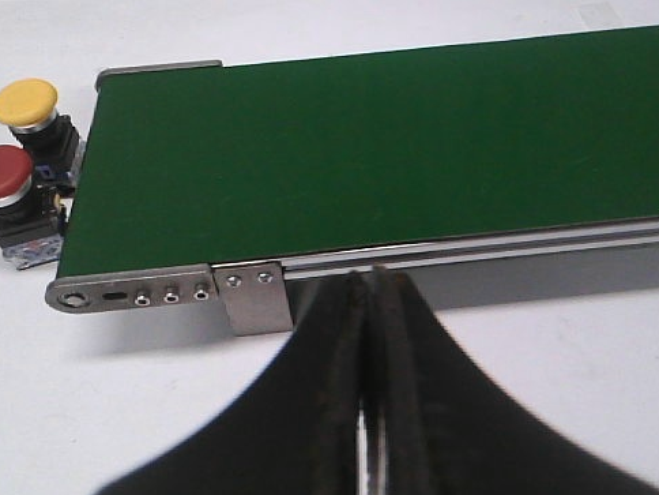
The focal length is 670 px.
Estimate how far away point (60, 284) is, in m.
0.324
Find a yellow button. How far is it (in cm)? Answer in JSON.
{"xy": [26, 102], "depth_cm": 40.1}
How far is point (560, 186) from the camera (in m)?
0.357
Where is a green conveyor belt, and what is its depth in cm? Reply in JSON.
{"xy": [319, 154], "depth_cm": 37.7}
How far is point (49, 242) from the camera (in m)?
0.404
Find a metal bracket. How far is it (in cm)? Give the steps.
Position in the image: (252, 293)
Opposite edges: (224, 301), (286, 294)
Size in the image = sqrt((286 - 224)^2 + (301 - 294)^2) = 62 px
Actual size ≈ 3.3 cm
Distance from the camera = focal length * actual size / size in the image = 670 * 3.3 / 62 = 35.7 cm
